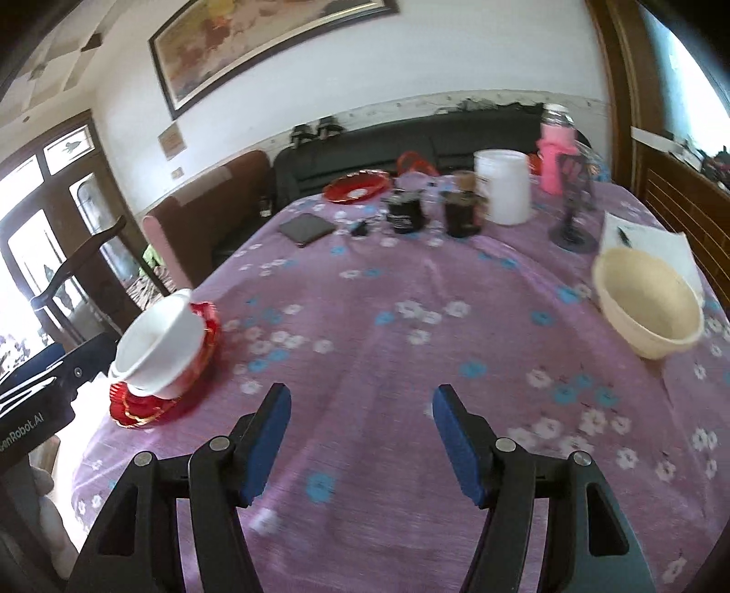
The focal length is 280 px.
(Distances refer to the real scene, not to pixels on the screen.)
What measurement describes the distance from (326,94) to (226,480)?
188.2 cm

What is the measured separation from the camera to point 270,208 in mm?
1547

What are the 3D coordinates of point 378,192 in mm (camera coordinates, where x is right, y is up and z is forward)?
(40, 275, 589)

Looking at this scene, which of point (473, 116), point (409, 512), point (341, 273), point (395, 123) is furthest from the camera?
point (395, 123)

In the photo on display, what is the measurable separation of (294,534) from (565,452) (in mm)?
202

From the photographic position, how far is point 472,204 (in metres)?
0.343

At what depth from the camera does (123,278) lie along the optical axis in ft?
7.482

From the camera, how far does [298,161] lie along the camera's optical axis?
1454 millimetres

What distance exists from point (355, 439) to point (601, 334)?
249mm

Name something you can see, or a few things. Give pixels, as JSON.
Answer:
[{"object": "cream bowl", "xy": [647, 310]}]

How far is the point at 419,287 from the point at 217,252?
1.354 meters

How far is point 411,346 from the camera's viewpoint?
0.257 m

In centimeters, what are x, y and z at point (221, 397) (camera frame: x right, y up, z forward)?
(-15.1, -8.9, 26.7)

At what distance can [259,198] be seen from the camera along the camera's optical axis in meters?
1.620

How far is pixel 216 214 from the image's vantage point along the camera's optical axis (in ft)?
4.366

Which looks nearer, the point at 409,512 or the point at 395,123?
the point at 409,512

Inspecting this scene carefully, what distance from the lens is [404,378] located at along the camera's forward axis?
234mm

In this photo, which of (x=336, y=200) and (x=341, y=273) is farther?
(x=336, y=200)
